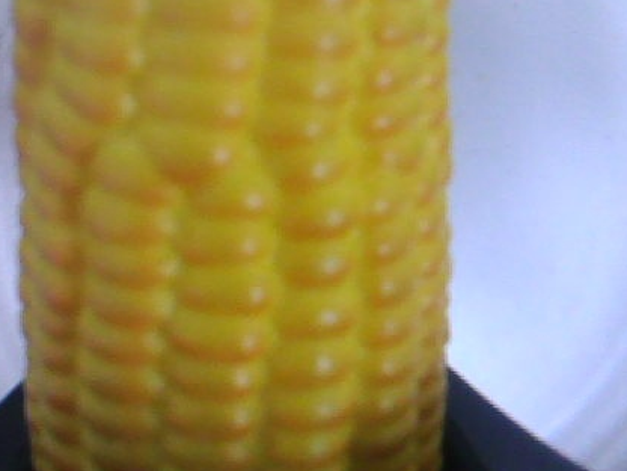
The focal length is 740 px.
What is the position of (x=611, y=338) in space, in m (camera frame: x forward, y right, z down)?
(0.174, 0.065, 0.022)

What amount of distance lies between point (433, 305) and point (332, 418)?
0.017 metres

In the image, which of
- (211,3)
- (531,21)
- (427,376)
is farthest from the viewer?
(531,21)

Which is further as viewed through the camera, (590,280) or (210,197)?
(590,280)

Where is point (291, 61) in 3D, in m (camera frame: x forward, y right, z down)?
(0.065, -0.002, -0.015)

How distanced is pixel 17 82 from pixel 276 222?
3.0 centimetres

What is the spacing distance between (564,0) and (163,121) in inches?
4.72

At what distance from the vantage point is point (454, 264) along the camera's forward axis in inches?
6.66

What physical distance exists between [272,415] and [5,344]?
0.346 ft

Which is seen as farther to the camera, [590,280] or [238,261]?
[590,280]

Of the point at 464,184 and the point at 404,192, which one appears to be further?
the point at 464,184

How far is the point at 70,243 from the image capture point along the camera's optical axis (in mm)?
70

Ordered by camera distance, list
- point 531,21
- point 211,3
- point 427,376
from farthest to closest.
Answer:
1. point 531,21
2. point 427,376
3. point 211,3

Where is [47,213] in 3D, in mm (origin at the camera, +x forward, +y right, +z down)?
(71, -26, -2)

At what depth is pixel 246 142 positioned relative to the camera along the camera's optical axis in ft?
0.215

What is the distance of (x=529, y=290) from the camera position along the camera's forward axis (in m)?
0.170

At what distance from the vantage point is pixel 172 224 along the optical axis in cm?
6.7

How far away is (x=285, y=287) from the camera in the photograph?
70mm

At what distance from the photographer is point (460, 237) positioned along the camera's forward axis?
0.168 m

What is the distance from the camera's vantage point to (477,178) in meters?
0.166

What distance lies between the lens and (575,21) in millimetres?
158

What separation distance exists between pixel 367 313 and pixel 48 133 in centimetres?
3.6
